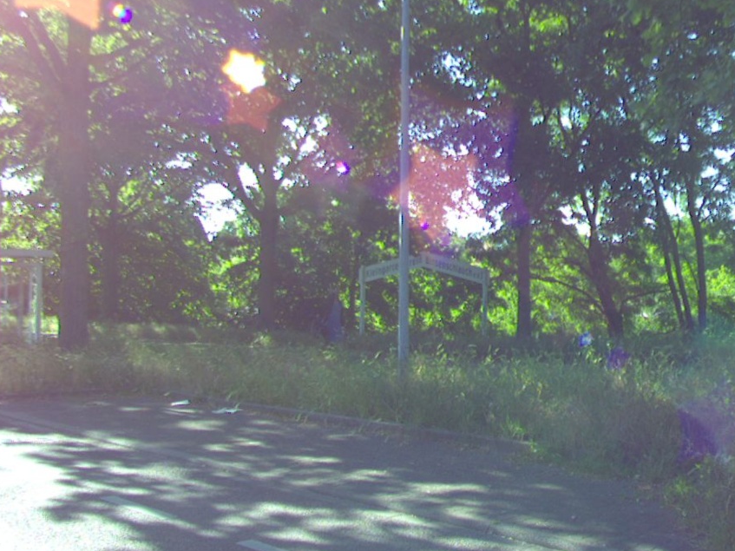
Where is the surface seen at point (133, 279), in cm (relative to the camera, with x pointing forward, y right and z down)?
(3494, -875, 15)

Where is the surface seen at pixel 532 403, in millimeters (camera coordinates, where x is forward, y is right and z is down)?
(8620, 1677, 1261)

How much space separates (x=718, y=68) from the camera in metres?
4.55

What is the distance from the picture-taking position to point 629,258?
2341 cm

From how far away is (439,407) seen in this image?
9.37 meters

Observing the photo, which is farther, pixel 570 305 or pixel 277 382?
pixel 570 305

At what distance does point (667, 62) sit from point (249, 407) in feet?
25.3

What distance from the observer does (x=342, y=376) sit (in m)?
11.9

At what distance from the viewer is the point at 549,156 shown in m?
15.0

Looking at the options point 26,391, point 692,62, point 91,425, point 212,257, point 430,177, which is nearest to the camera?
point 692,62

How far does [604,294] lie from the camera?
24.9m

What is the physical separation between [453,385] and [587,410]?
2555 millimetres

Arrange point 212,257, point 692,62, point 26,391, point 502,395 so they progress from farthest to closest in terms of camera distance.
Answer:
point 212,257, point 26,391, point 502,395, point 692,62

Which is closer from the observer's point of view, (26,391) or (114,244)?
(26,391)

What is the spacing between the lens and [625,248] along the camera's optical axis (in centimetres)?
1966

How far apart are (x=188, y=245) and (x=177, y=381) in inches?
1008

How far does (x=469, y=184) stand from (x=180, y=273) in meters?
18.6

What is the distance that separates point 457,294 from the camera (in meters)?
27.2

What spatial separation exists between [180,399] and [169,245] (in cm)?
2299

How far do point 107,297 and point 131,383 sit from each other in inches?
825

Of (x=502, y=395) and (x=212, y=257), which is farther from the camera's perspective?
(x=212, y=257)

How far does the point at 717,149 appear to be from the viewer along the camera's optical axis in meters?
23.1

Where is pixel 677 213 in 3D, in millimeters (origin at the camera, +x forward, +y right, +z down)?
(22594, 8417, -1631)
